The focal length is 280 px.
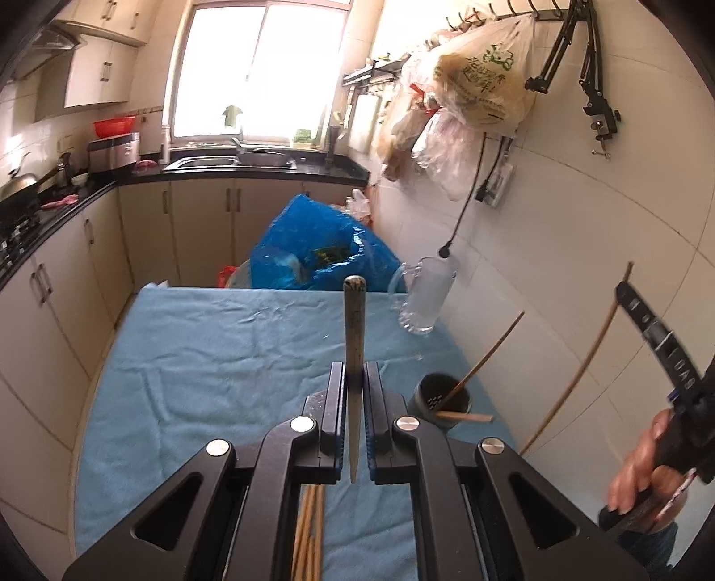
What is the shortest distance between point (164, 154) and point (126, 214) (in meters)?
0.432

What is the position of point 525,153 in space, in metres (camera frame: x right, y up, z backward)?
(0.385, 0.328, -0.465)

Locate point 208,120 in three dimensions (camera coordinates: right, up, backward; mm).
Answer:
(-1032, 1254, -1424)

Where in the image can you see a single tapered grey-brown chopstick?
(354, 331)

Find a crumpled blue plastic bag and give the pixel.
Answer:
(313, 246)

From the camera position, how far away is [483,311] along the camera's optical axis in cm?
64.0

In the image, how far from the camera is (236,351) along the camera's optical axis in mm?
436

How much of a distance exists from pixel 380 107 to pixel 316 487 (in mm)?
1540

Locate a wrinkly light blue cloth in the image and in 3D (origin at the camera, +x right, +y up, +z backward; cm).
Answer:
[215, 358], at (-23.4, -9.9, -41.1)

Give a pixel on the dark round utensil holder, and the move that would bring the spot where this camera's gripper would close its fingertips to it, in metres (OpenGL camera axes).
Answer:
(436, 396), offset (0.118, -0.105, -0.234)

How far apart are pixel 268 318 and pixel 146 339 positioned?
0.248 metres

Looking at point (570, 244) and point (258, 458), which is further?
point (570, 244)

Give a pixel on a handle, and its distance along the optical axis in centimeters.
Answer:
(395, 283), 55.7 centimeters

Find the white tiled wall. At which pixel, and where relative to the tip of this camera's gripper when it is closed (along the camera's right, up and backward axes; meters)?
[581,268], offset (0.417, 0.091, -0.245)

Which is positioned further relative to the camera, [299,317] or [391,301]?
[391,301]

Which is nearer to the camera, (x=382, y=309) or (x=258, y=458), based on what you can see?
(x=258, y=458)

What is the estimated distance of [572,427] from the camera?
361 millimetres

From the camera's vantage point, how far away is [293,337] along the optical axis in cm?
49.5

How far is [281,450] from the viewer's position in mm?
65

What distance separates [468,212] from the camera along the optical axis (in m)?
0.681

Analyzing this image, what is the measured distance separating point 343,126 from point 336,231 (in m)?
1.121

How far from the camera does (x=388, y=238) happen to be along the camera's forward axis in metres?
1.164

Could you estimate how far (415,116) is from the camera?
764 mm
